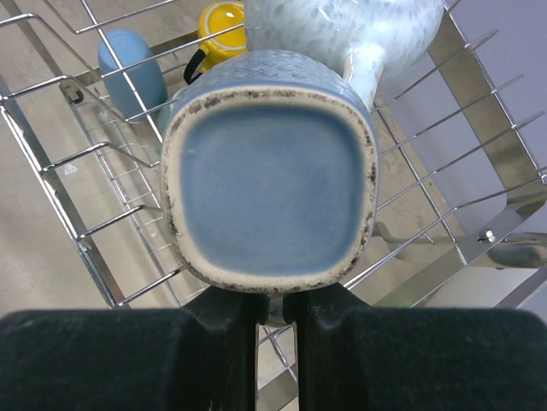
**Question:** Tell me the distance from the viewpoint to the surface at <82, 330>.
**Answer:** 0.033m

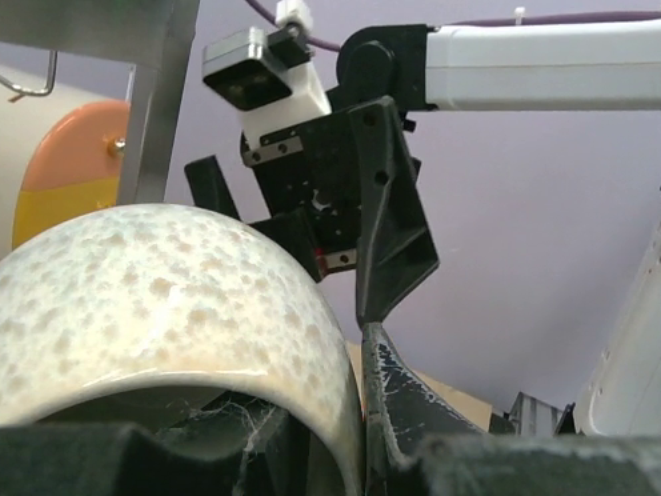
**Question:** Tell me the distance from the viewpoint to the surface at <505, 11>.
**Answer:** 0.606m

